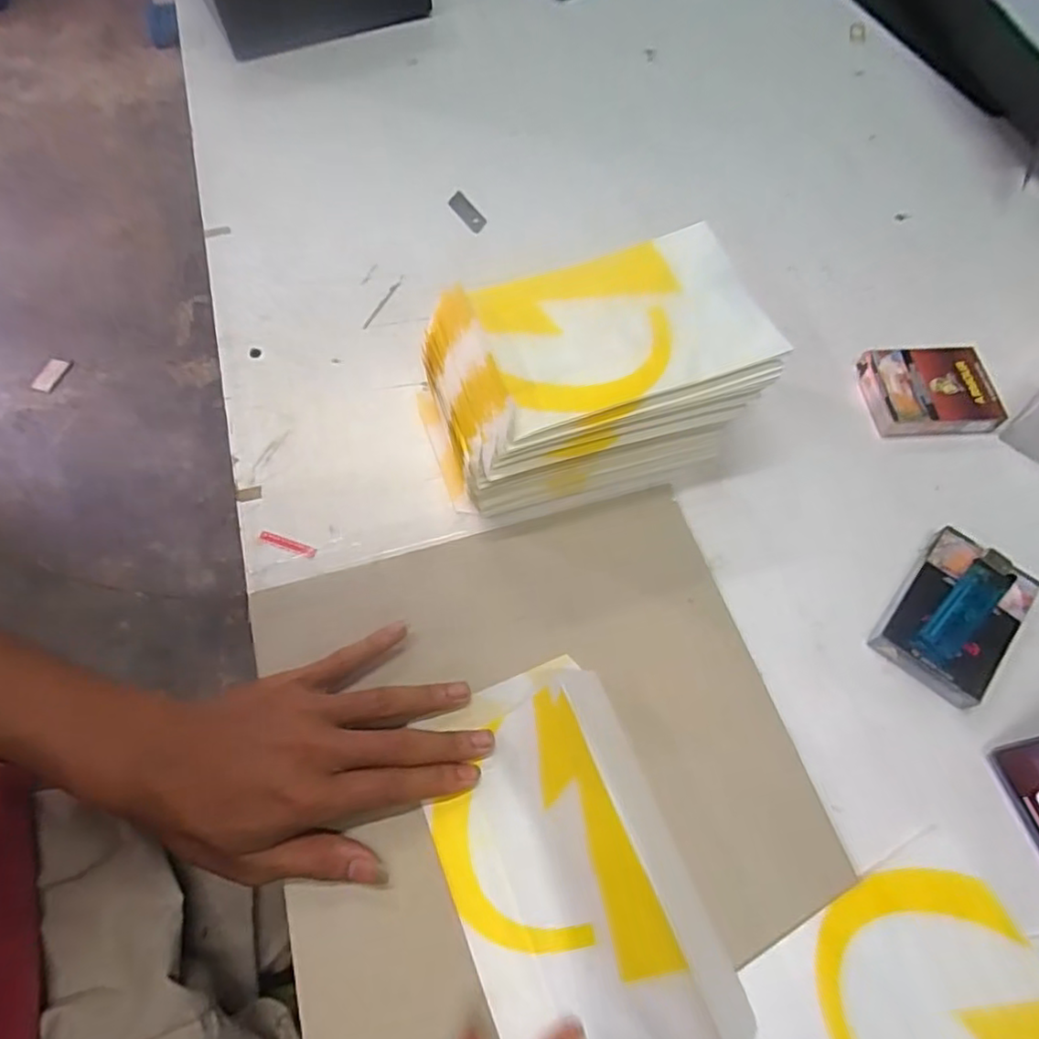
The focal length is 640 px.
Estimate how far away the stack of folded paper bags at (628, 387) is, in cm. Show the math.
Edge pixels: (427, 427), (782, 335)
Physical size ≈ 24.3 cm
Size in pixels = sqrt((782 - 427)^2 + (427 - 335)^2) = 367 px
Depth = focal length * physical size / size in pixels = 640 * 24.3 / 367 = 42.4 cm
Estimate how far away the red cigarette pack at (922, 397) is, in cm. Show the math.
Edge pixels: (862, 396), (996, 390)
Physical size ≈ 9.9 cm
Size in pixels = sqrt((996 - 862)^2 + (396 - 390)^2) = 134 px
Depth = focal length * physical size / size in pixels = 640 * 9.9 / 134 = 47.3 cm
